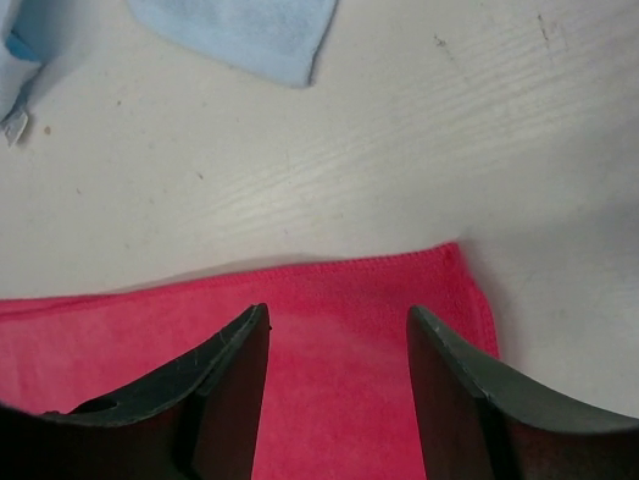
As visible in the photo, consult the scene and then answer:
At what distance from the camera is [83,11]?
304 mm

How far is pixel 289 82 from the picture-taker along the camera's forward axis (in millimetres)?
248

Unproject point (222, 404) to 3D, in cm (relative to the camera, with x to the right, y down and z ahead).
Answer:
(-1.8, 3.1, 9.1)

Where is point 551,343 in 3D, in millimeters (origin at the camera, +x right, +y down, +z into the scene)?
(108, 48, 216)

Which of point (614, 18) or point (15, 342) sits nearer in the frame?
point (614, 18)

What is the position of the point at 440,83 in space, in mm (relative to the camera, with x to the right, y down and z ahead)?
(55, -71, 218)

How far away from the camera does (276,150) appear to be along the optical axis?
26.3 centimetres

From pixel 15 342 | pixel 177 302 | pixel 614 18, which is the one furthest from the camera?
pixel 15 342

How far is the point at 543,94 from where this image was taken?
0.200 meters

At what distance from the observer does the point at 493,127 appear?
211 millimetres

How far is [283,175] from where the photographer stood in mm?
264

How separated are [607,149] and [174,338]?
27.2 centimetres

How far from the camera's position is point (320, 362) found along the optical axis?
0.274 meters

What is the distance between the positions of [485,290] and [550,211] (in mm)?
47

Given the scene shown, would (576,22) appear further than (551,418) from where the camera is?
Yes

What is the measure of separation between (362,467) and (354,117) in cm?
19.7

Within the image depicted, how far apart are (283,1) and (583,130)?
0.500 ft

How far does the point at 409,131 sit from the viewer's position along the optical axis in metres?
0.229

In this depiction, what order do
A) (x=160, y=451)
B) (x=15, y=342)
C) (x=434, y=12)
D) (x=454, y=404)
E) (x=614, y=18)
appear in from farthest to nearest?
(x=15, y=342) → (x=434, y=12) → (x=614, y=18) → (x=454, y=404) → (x=160, y=451)

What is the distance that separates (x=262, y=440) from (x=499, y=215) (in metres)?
0.204

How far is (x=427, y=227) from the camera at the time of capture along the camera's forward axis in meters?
0.233

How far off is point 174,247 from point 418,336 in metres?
0.215

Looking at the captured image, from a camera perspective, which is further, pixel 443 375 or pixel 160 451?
pixel 443 375
